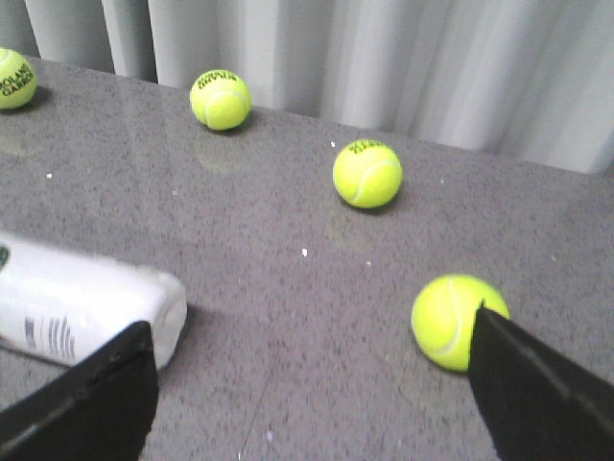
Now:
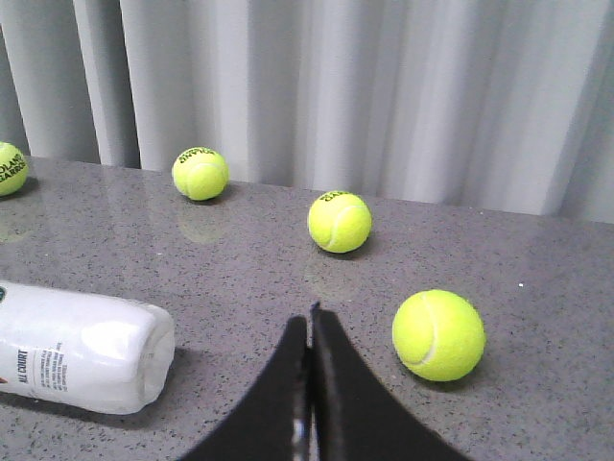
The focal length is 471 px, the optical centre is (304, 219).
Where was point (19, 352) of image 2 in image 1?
[26, 320]
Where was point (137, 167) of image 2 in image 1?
[153, 81]
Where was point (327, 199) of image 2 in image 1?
[357, 151]
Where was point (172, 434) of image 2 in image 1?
[181, 400]
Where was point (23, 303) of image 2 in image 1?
[29, 268]
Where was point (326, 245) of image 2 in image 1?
[351, 199]
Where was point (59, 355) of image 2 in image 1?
[66, 326]
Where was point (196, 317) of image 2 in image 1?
[209, 271]
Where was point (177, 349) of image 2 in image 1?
[190, 307]
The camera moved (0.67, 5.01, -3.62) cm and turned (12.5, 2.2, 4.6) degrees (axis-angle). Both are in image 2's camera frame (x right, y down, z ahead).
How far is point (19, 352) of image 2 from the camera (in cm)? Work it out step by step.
Same point in image 1: (26, 320)
Lens distortion: small
Without the rotation = (26, 320) rotated by (-12.5, -2.2, -4.6) degrees = (-9, 465)
Disparity in y = 465 - 352 = 113 px
Pixels from centre = 465 - 219 = 246 px
Depth = (focal length · move down - pixels from centre · move ahead) / disparity = (471 · 5.01 - 246 · (-3.62)) / 113 = (2359.71 - (-890.52)) / 113 = 3250.23 / 113 = 28.8 cm
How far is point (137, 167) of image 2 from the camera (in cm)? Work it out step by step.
Same point in image 1: (153, 81)
Lens distortion: small
Without the rotation = (153, 81) rotated by (-12.5, -2.2, -4.6) degrees = (132, 199)
Disparity in y = 199 - 167 = 32 px
Pixels from centre = 199 - 219 = -20 px
Depth = (focal length · move down - pixels from centre · move ahead) / disparity = (471 · 5.01 - (-20) · (-3.62)) / 32 = (2359.71 - 72.4) / 32 = 2287.31 / 32 = 71.5 cm
